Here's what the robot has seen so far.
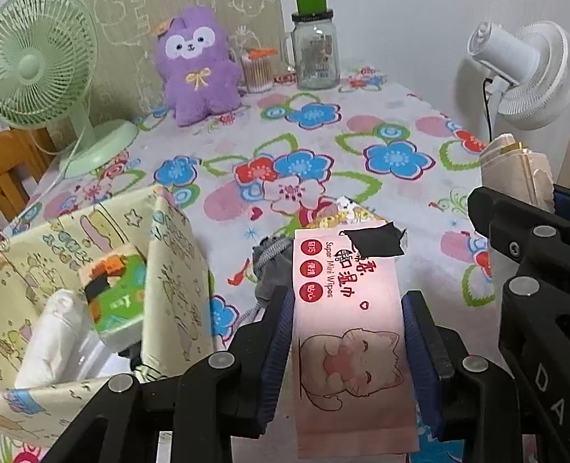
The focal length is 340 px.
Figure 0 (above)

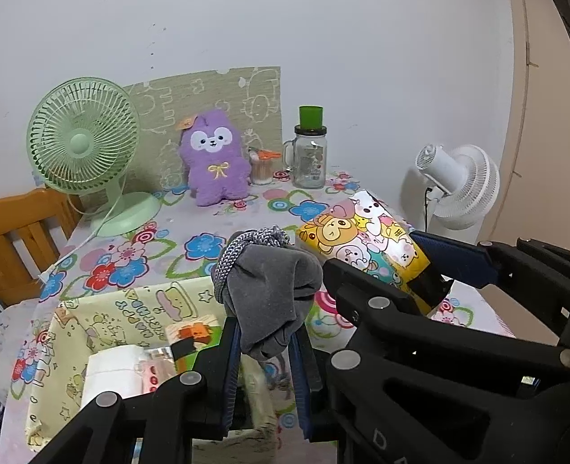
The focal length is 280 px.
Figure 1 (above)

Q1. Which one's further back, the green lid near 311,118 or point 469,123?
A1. Point 469,123.

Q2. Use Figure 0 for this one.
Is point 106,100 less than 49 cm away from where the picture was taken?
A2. No.

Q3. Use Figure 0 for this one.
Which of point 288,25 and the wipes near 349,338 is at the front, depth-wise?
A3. The wipes near 349,338.

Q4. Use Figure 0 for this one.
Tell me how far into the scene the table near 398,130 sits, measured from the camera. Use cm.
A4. 43.2 cm.

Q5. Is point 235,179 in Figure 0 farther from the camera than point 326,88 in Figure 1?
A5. No.

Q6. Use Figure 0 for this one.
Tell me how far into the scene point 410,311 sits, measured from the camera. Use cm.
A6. 10.4 cm.

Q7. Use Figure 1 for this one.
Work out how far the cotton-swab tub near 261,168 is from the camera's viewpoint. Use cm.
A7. 64.6 cm.

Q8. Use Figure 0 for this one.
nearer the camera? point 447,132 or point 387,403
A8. Point 387,403.

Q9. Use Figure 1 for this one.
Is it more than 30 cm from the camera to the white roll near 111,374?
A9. No.

